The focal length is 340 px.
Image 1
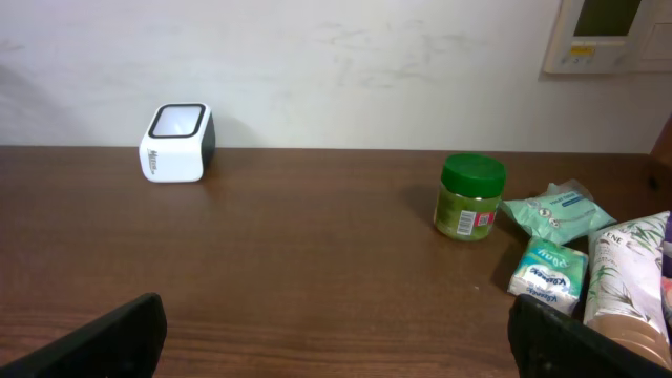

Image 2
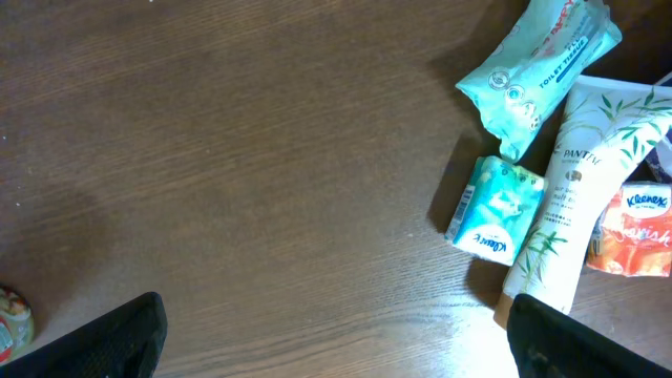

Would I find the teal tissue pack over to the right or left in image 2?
Right
